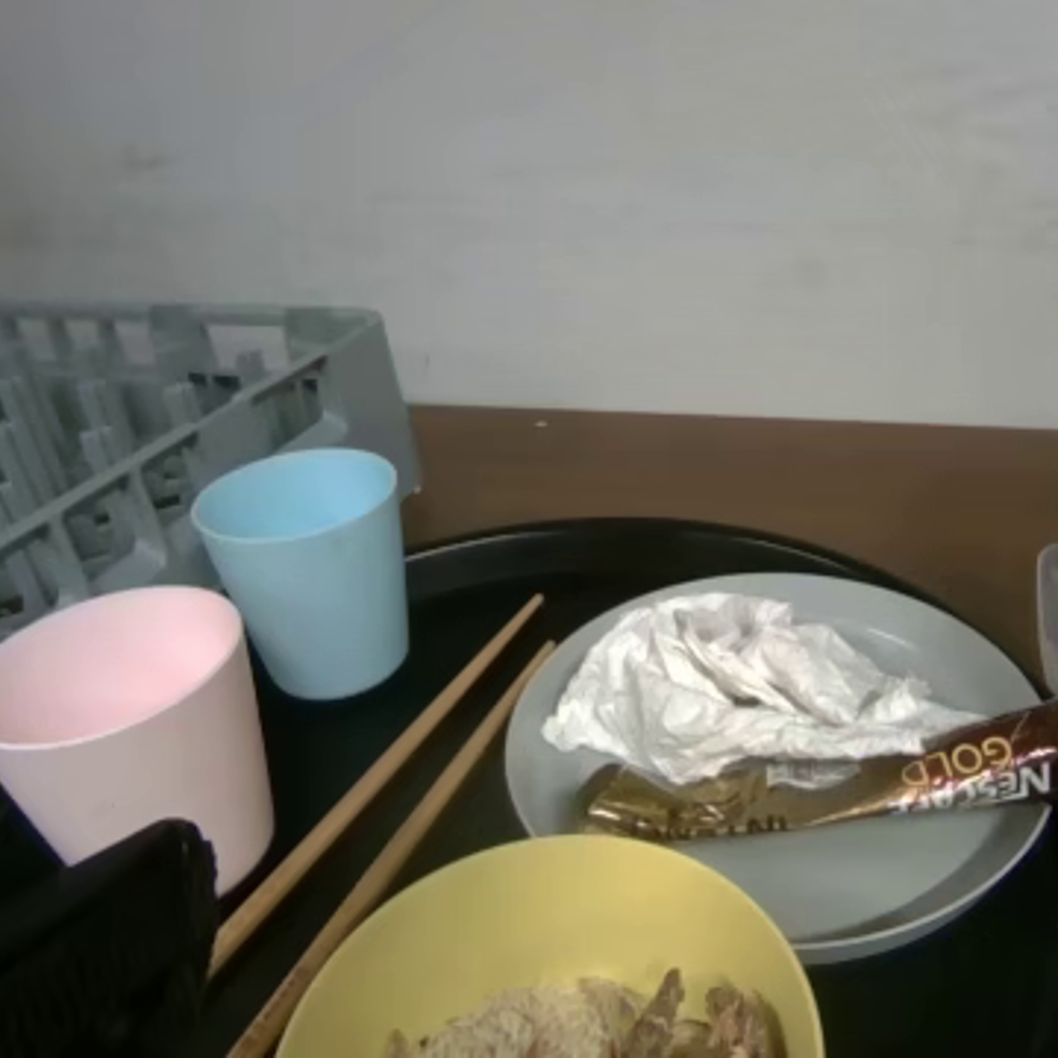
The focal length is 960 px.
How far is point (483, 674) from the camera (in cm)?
39.8
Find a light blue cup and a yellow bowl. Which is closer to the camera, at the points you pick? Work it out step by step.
Light blue cup: at (339, 650), depth ≈ 36.6 cm
Yellow bowl: at (556, 909), depth ≈ 25.5 cm
Compare the depths: 25.5 < 36.6
Closer: yellow bowl
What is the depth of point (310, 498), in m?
0.388
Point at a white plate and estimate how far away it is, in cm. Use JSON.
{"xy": [862, 883], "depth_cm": 29.4}
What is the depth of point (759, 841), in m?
0.310
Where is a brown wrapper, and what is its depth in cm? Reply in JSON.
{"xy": [1053, 750], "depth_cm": 27.2}
